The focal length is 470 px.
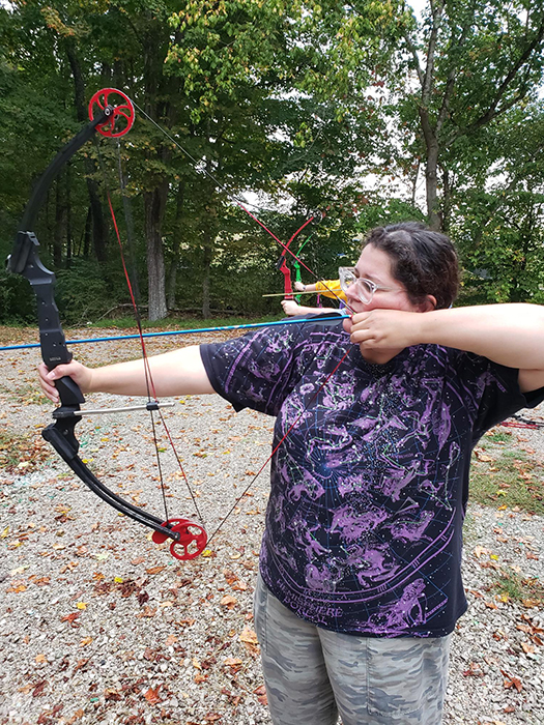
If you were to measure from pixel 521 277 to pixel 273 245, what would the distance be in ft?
19.5

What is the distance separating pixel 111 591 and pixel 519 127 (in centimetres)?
1185

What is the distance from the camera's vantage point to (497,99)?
31.3 feet

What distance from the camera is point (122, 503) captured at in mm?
1435

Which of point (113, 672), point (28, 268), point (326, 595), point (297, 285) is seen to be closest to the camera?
point (326, 595)

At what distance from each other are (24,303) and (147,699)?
12777mm

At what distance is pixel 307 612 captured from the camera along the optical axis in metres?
1.01

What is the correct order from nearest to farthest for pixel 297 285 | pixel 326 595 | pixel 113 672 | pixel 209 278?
1. pixel 326 595
2. pixel 113 672
3. pixel 297 285
4. pixel 209 278

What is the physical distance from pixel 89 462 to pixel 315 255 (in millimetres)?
8625

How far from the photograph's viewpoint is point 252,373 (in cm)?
112

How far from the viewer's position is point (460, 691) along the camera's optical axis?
2.13 m

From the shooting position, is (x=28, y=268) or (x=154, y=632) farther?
(x=154, y=632)

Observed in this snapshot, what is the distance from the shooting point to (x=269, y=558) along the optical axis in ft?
3.61

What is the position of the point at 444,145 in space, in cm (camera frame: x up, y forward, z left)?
(489, 1065, -388)

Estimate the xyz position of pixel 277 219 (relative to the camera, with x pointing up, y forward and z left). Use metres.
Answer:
(3.54, 11.67, -0.13)

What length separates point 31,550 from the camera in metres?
3.11

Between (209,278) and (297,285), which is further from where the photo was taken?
(209,278)

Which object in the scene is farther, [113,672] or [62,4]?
[62,4]

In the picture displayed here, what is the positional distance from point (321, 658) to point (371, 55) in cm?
1027

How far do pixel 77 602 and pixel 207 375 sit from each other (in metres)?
2.23

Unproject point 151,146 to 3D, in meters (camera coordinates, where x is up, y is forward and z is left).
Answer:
(4.38, 9.59, 2.44)

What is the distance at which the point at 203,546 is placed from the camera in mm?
1407

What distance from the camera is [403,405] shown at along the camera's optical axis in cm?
95
